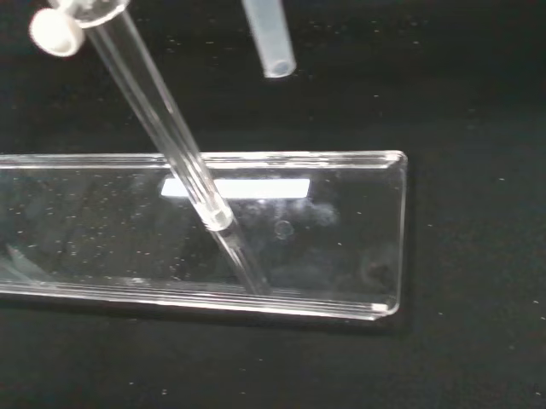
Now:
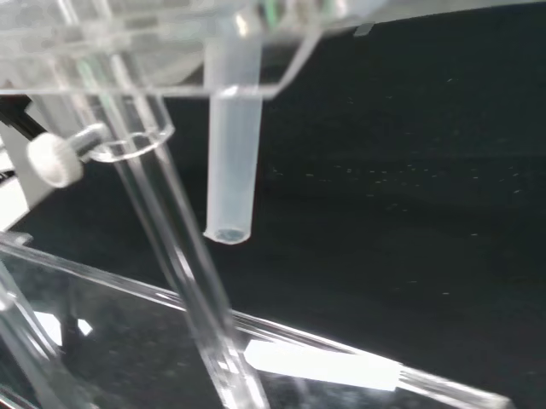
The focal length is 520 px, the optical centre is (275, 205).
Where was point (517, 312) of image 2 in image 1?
[411, 174]
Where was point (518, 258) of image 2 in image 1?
[412, 119]
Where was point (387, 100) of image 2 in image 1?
out of view
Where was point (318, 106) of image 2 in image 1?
out of view
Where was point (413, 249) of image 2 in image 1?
[316, 120]
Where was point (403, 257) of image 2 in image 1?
[307, 130]
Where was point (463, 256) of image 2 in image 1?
[363, 122]
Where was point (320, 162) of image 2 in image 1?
[215, 25]
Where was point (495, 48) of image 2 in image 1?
out of view
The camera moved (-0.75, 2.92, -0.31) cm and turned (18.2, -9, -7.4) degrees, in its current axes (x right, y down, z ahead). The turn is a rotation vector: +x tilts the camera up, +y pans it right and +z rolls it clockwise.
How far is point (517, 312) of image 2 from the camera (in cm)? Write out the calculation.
Match in image 1: (411, 174)
Lens distortion: small
Corrected for the turn = (411, 174) rotated by (-18.2, 9, 7.4) degrees = (502, 371)
Shift in y = 371 - 312 = 59 px
Pixels from centre = 371 - 205 = 166 px
Depth = (focal length * move down - pixels from centre * move ahead) / shift = (520 * 2.92 - 166 * (-0.31)) / 59 = (1518.4 - (-51.46)) / 59 = 1569.86 / 59 = 26.6 cm
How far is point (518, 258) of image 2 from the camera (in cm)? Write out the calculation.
Match in image 1: (412, 119)
Lens distortion: small
Corrected for the turn = (412, 119) rotated by (-18.2, 9, 7.4) degrees = (505, 311)
Shift in y = 311 - 258 = 53 px
Pixels from centre = 311 - 205 = 106 px
Depth = (focal length * move down - pixels from centre * move ahead) / shift = (520 * 2.92 - 106 * (-0.31)) / 53 = (1518.4 - (-32.86)) / 53 = 1551.26 / 53 = 29.3 cm
